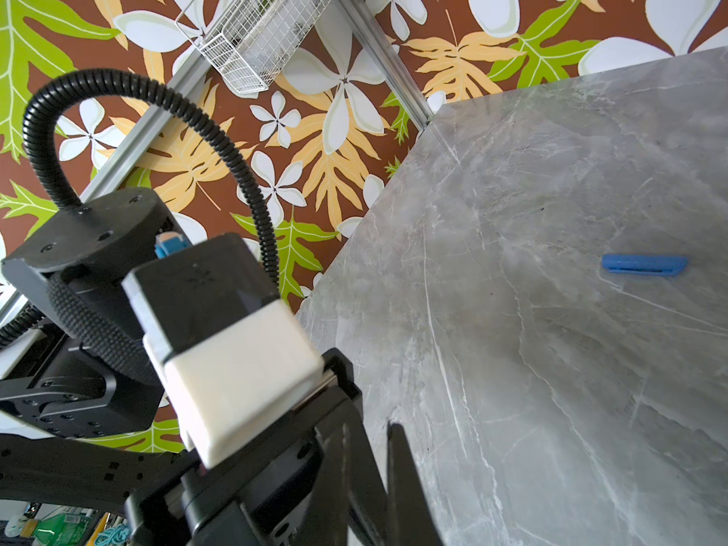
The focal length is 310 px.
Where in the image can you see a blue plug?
(166, 246)

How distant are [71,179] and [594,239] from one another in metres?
0.74

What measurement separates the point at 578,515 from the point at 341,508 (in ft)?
0.89

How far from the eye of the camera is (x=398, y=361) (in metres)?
0.43

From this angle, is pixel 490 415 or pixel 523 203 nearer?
pixel 490 415

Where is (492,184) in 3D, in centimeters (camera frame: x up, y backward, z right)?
(12.7, -47.8, 19.8)

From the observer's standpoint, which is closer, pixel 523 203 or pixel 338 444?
pixel 338 444

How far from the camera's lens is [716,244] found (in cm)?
26.5

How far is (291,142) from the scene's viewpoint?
2.118 ft

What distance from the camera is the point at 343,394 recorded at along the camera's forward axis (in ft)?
0.47

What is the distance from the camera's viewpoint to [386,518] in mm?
116

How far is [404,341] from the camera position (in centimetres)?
43.8

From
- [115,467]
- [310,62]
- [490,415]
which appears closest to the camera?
[490,415]

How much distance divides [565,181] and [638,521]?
1.081 ft

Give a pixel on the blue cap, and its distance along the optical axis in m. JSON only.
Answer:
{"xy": [644, 264], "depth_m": 0.284}

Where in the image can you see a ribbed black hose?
[121, 78]

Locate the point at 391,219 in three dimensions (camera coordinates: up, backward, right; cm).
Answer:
(10.2, -62.2, 5.4)

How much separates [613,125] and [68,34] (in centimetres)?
76.6

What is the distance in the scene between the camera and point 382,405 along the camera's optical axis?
408mm

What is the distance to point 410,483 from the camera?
0.07m
